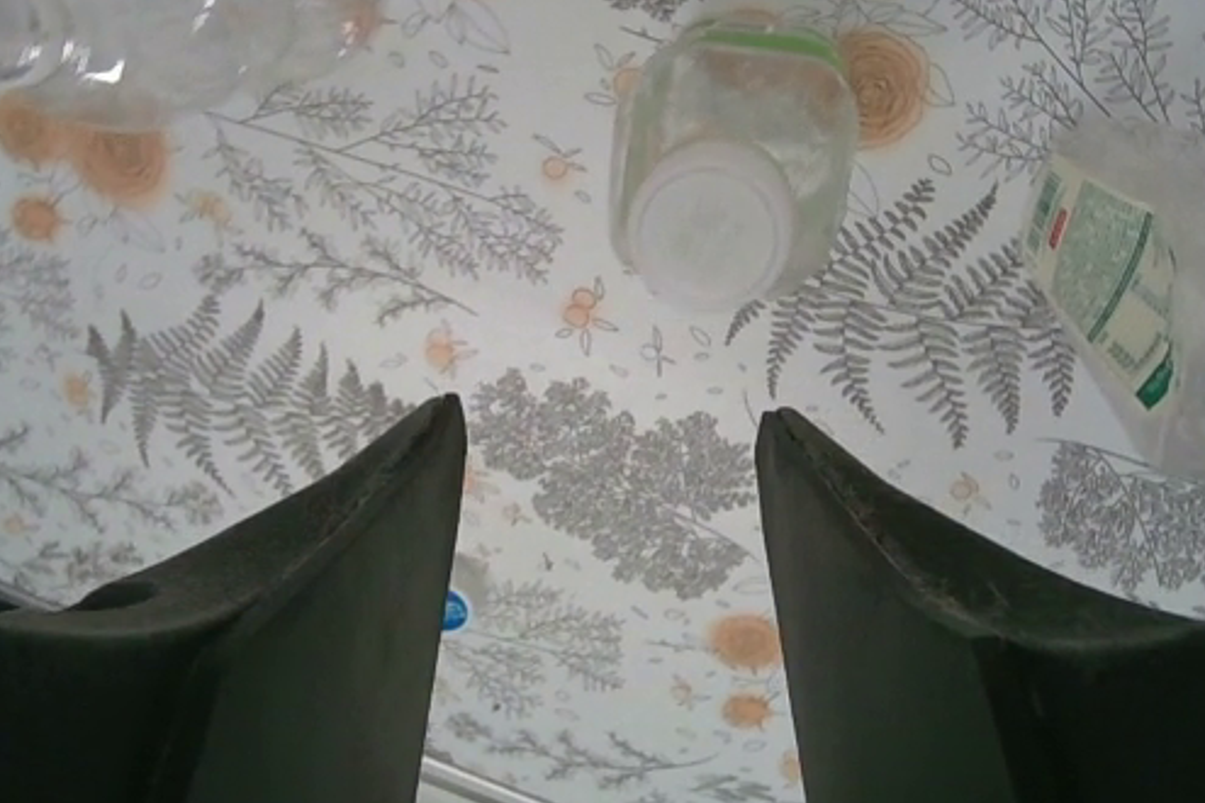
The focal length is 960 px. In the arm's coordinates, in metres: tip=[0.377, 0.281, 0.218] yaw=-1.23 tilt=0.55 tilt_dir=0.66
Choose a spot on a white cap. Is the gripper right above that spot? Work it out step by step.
White cap: pixel (714, 215)
Going straight down, the gripper lands at: (655, 311)
Error right in the picture ≈ 0.011 m
Error up in the picture ≈ 0.020 m
Picture right, in the arm's axes = (cos(yaw), sin(yaw)) = (cos(-1.23), sin(-1.23)) = (0.334, -0.942)
Picture up, in the arm's axes = (-sin(yaw), cos(yaw)) = (0.942, 0.334)
Move = error right · picture right + error up · picture up = 0.011 · (0.334, -0.942) + 0.020 · (0.942, 0.334) = (0.023, -0.004) m
Target = tip + move = (0.377, 0.281) + (0.023, -0.004) = (0.400, 0.277) m
Distance to move = √(0.023² + (-0.004)²) = 0.023 m
Lined up (within 0.02 m)? 0.023 ≥ 0.02, so no
